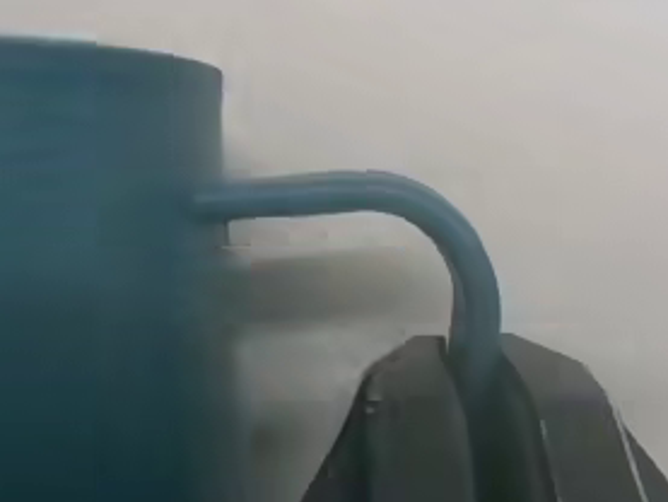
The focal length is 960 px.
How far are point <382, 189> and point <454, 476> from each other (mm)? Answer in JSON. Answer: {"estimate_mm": 32}
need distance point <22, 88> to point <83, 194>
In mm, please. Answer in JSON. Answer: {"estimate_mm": 9}
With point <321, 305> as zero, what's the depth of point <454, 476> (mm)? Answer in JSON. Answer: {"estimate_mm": -40}
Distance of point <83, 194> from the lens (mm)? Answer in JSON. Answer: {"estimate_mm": 74}
